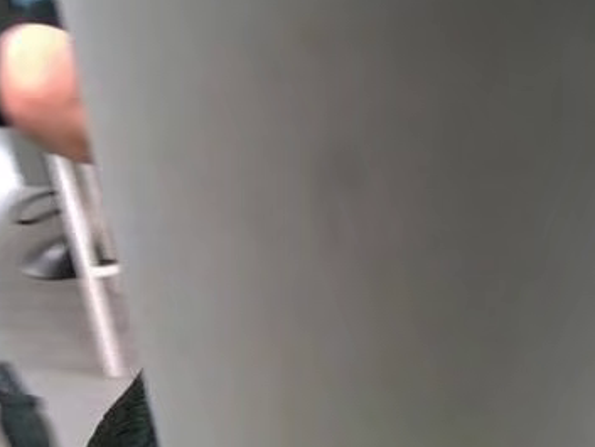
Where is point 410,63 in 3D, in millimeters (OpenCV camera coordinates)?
(7, -10, 43)

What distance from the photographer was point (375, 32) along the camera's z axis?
0.140 ft

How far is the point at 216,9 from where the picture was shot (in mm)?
45

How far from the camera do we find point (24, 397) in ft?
0.882

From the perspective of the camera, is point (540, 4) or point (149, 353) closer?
point (540, 4)

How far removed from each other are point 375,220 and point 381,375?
13mm

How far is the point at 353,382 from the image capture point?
0.173 feet

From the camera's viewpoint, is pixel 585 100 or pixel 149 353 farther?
pixel 149 353

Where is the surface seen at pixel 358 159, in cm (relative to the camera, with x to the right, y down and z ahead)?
(0.4, -0.4, 4.6)

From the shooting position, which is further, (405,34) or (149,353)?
(149,353)

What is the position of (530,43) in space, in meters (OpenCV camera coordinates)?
(0.014, -0.011, 0.042)

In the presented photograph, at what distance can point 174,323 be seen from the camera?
58 millimetres

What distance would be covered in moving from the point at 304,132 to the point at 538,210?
16 mm

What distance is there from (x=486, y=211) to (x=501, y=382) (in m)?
0.014

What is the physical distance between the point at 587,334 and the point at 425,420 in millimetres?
14

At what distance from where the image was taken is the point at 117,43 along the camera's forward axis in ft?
0.165

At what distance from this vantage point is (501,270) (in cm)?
4.7

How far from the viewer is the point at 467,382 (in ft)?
0.167

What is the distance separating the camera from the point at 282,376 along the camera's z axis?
0.054 m
